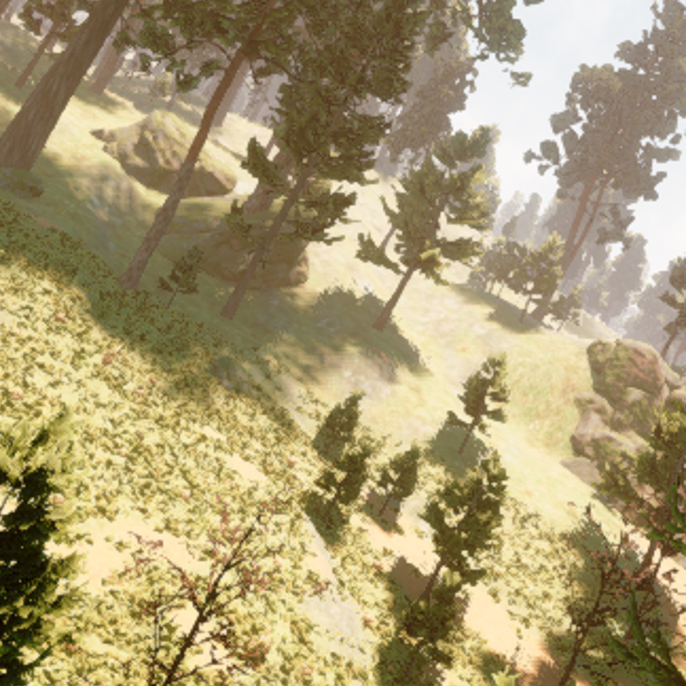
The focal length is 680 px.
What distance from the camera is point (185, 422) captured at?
95.1ft

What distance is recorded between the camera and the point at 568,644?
2958 cm

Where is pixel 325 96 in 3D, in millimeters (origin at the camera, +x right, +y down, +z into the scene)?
(-1013, -14657, 38827)

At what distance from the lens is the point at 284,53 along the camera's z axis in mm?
37471

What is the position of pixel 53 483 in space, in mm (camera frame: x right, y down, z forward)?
(-3521, 1645, 9615)

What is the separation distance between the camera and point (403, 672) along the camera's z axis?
78.4 feet

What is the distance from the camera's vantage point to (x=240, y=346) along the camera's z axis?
3980 cm

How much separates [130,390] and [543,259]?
41785mm

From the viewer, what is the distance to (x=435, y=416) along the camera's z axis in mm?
43027

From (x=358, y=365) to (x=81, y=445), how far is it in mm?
21733

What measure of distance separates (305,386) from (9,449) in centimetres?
3079

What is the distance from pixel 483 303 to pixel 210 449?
4070cm

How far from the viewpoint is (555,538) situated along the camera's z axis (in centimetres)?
3627

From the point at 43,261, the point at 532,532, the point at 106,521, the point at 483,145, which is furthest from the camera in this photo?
the point at 483,145

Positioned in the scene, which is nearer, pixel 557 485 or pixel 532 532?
pixel 532 532

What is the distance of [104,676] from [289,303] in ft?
106

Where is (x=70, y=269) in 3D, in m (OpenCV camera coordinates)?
(-12.29, -3.69, 33.52)

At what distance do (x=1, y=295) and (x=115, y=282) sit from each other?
8941mm

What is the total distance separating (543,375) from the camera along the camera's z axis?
2070 inches

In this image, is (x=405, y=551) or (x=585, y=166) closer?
(x=405, y=551)

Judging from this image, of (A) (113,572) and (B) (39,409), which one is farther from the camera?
(B) (39,409)

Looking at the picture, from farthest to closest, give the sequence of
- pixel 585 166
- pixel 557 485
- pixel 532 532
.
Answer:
pixel 585 166 → pixel 557 485 → pixel 532 532

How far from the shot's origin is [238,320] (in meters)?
42.3
